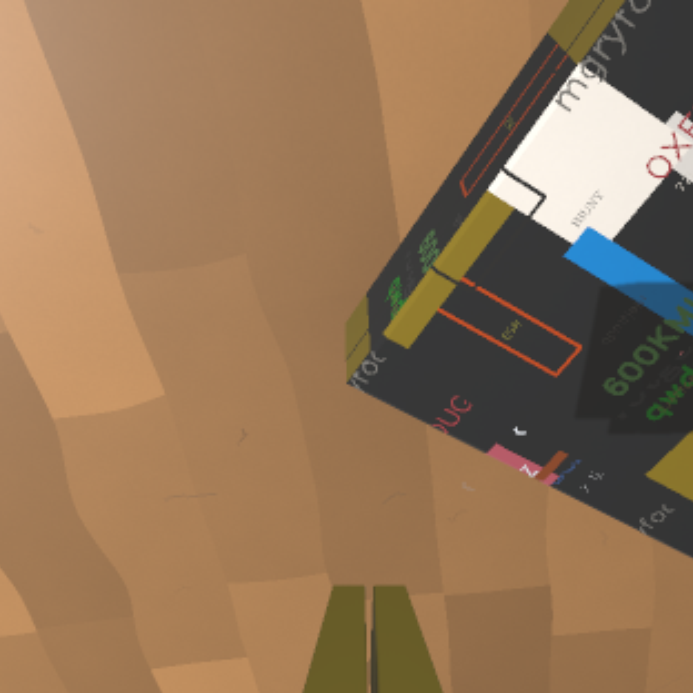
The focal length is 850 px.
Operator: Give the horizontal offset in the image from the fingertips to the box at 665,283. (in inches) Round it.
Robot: right by 2 inches
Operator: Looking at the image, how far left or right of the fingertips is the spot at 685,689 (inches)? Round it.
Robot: right by 3 inches
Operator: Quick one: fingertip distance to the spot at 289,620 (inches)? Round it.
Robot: approximately 4 inches
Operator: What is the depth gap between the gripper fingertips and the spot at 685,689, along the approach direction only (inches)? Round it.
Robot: approximately 3 inches
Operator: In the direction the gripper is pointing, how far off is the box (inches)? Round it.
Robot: approximately 2 inches
